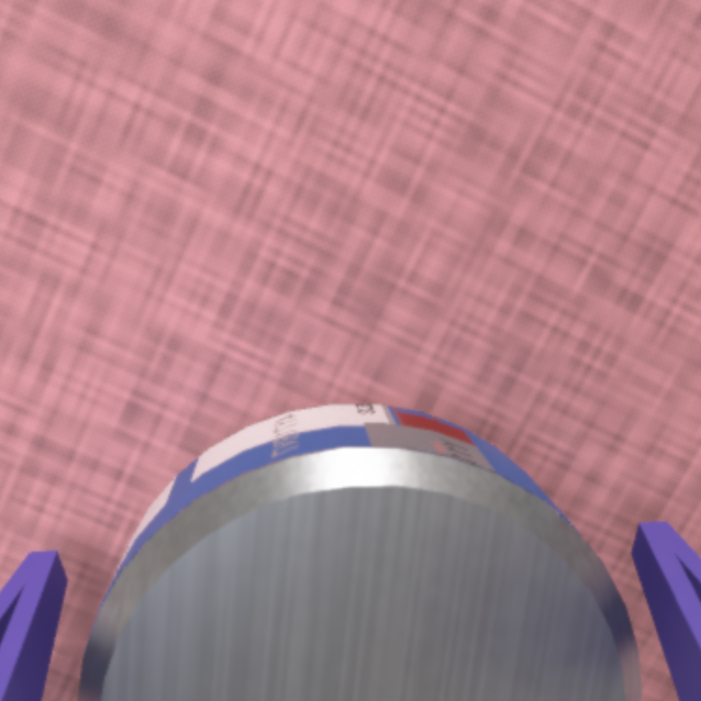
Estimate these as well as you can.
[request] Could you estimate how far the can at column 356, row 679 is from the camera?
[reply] about 12.0 centimetres
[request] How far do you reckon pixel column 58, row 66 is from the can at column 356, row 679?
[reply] about 10.4 centimetres
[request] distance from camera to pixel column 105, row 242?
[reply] about 14.1 centimetres
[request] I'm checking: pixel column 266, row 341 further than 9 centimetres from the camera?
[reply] yes
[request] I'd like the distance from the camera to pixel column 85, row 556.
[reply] about 15.0 centimetres
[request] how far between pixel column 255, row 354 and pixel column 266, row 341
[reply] about 0.3 centimetres
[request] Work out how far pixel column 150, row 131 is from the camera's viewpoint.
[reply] about 13.9 centimetres
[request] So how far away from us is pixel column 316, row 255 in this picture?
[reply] about 14.4 centimetres
